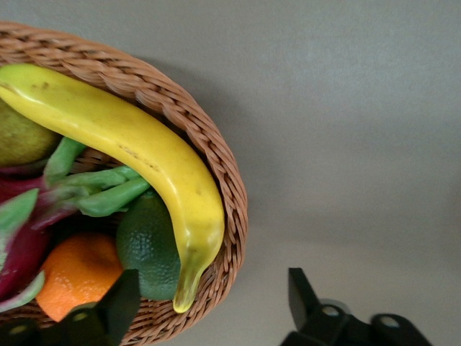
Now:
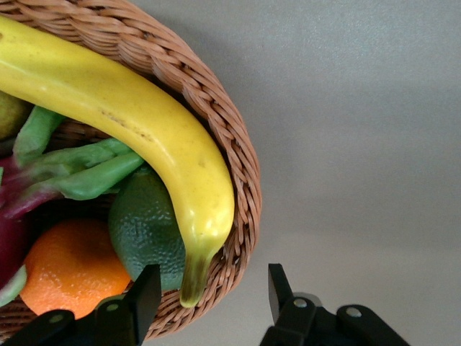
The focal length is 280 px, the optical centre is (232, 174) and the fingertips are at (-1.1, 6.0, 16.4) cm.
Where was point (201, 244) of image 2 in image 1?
[194, 259]
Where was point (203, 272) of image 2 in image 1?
[194, 284]
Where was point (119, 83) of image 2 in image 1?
[135, 124]
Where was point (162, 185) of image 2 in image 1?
[164, 207]
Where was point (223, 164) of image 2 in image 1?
[217, 193]
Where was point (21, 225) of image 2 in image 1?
[44, 236]
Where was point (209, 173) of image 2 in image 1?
[204, 200]
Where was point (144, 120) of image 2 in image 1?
[153, 153]
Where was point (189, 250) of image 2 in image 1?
[183, 264]
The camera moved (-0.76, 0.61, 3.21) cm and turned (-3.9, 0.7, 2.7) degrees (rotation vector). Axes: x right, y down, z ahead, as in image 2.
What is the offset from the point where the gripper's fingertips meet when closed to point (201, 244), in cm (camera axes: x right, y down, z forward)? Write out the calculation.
Same point in image 1: (194, 259)
Lens distortion: small
Corrected for the turn = (194, 259) rotated by (3.9, -0.7, -2.7) degrees = (195, 240)
Disparity in x = 195 - 201 = -6 px, too small to triangulate
Depth ~ 15.1 cm
Right of the camera = (x - centre x) * depth / focal length = (201 - 232) * 15.1 / 280 = -1.7 cm
Down from the camera = (y - centre y) * depth / focal length = (244 - 174) * 15.1 / 280 = 3.8 cm
Offset = (right, down, depth) - fingertips = (-1.7, 3.8, 15.1) - (-1.1, 6.0, 16.4) = (-0.6, -2.2, -1.3) cm
If I closed now, would that point be between the fingertips? no
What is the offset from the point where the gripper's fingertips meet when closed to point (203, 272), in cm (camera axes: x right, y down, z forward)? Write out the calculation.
Same point in image 1: (194, 284)
Lens distortion: small
Corrected for the turn = (194, 284) rotated by (3.9, -0.7, -2.7) degrees = (196, 264)
Disparity in y = 264 - 272 = -8 px, too small to triangulate
Depth ~ 14.8 cm
Right of the camera = (x - centre x) * depth / focal length = (203 - 232) * 14.8 / 280 = -1.5 cm
Down from the camera = (y - centre y) * depth / focal length = (272 - 174) * 14.8 / 280 = 5.2 cm
Offset = (right, down, depth) - fingertips = (-1.5, 5.2, 14.8) - (-1.1, 6.0, 16.4) = (-0.4, -0.8, -1.6) cm
If I closed now, would that point be between the fingertips? yes
